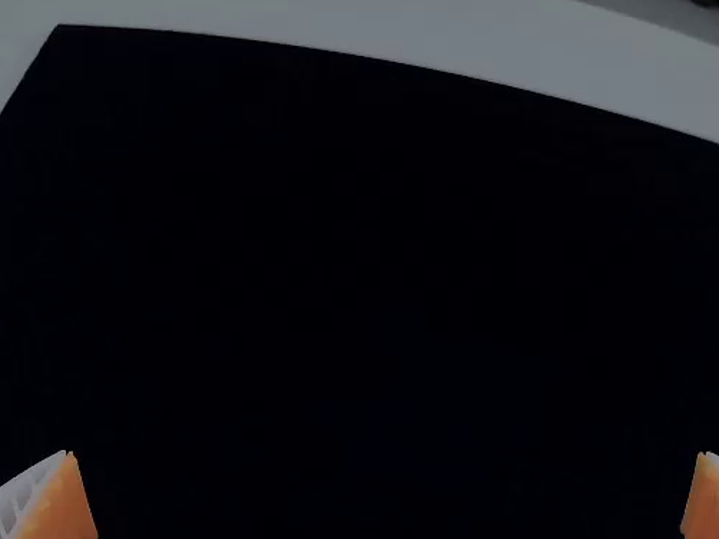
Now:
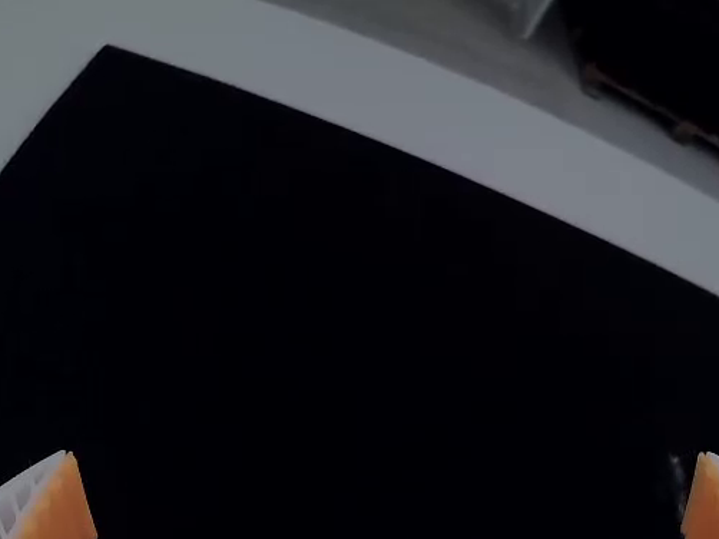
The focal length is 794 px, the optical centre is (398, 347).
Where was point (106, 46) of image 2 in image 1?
[59, 26]
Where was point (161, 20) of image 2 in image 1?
out of view
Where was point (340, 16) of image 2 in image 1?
out of view
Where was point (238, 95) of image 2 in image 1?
[210, 42]
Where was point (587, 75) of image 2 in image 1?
out of view
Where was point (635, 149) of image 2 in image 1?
[660, 19]
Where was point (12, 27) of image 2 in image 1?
out of view
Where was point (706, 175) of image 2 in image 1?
out of view
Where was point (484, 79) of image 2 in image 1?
out of view
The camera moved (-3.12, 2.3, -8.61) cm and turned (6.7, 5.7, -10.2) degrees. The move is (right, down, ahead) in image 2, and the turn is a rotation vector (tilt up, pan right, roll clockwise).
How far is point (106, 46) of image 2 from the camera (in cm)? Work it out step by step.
Match in image 1: (59, 26)
Lens distortion: too large to triangulate
Depth by eye ≈ 74.4 cm
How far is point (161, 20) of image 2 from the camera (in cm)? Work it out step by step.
Match in image 1: out of view, so can't triangulate
Depth by eye ≈ 82.9 cm
